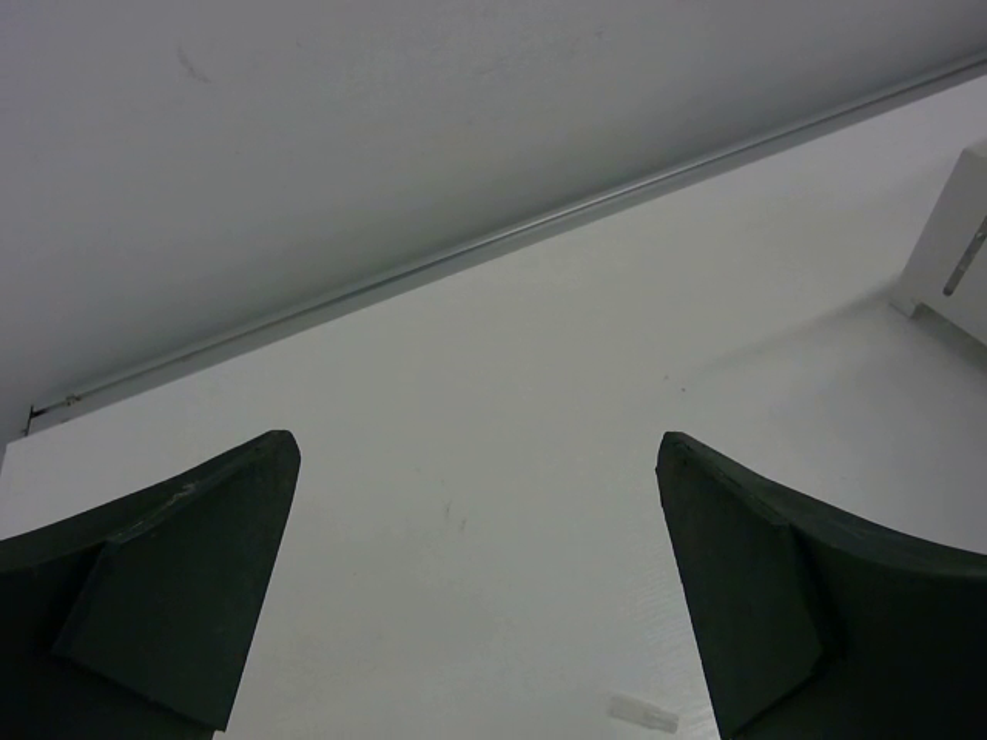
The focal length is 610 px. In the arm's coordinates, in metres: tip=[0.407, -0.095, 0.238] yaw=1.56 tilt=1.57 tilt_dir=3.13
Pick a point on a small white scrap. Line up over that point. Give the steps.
Small white scrap: pixel (633, 709)
Going straight down, the gripper lands at: (569, 676)
Error right in the picture: about 0.032 m
Error up in the picture: about -0.018 m
Picture right, in the arm's axes = (cos(yaw), sin(yaw)) = (cos(1.56), sin(1.56)) = (0.011, 1.000)
Picture up, in the arm's axes = (-sin(yaw), cos(yaw)) = (-1.000, 0.011)
Move = error right * picture right + error up * picture up = 0.032 * (0.011, 1.000) + (-0.018) * (-1.000, 0.011) = (0.018, 0.032) m
New position = tip + move = (0.407, -0.095) + (0.018, 0.032) = (0.425, -0.063) m
Distance to move = sqrt(0.018^2 + 0.032^2) = 0.037 m
Lined up before moving (within 0.02 m)? 0.037 >= 0.02, so no
